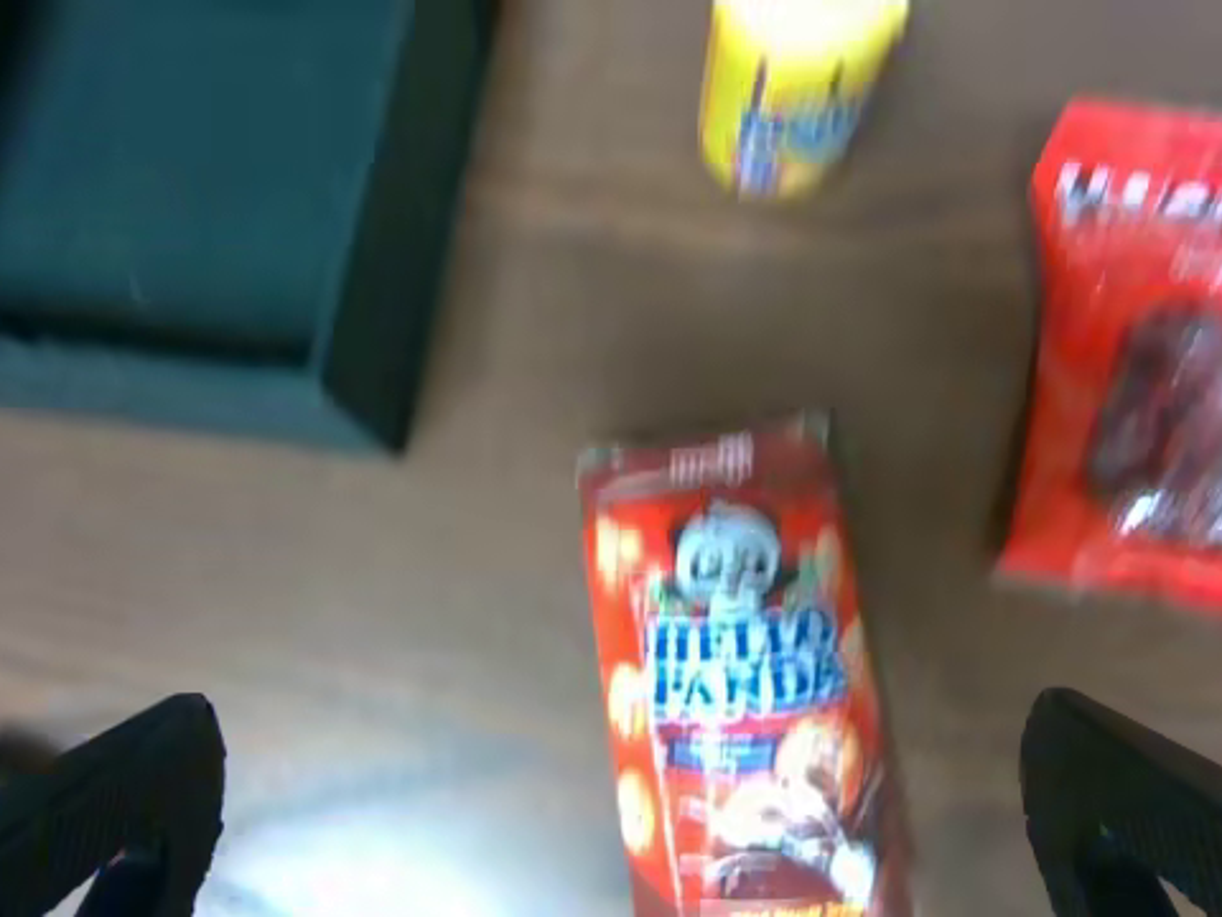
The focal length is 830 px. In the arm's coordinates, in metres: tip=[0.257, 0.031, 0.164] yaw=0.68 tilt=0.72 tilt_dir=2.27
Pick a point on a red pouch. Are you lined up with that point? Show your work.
Red pouch: pixel (1205, 212)
Spot straight below the gripper: (621, 726)
Error right in the image ≈ 0.190 m
Error up in the image ≈ 0.160 m
Image right, in the arm's axes = (cos(yaw), sin(yaw)) = (cos(0.68), sin(0.68)) = (0.778, 0.629)
Image up, in the arm's axes = (-sin(yaw), cos(yaw)) = (-0.629, 0.778)
Move = error right × image right + error up × image up = 0.190 × (0.778, 0.629) + 0.160 × (-0.629, 0.778) = (0.047, 0.244) m
New position = tip + move = (0.257, 0.031) + (0.047, 0.244) = (0.304, 0.275) m
Distance to move = √(0.047² + 0.244²) = 0.248 m
Lined up (within 0.02 m)? 0.248 ≥ 0.02, so no
